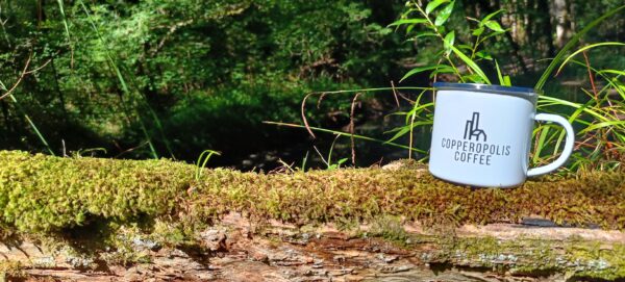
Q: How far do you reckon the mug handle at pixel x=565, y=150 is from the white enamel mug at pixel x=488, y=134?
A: 0.067 m.
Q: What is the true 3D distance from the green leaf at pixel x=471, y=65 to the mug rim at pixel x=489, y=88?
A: 0.158 m.
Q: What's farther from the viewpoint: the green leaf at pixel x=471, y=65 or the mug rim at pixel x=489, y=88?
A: The green leaf.
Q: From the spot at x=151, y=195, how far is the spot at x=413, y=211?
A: 0.214 m.
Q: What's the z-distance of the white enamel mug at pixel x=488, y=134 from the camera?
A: 0.498 m.
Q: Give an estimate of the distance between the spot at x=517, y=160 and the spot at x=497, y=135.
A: 0.028 m.
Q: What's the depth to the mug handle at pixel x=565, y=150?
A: 0.510 m.
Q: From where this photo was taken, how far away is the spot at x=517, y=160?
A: 0.506 m.
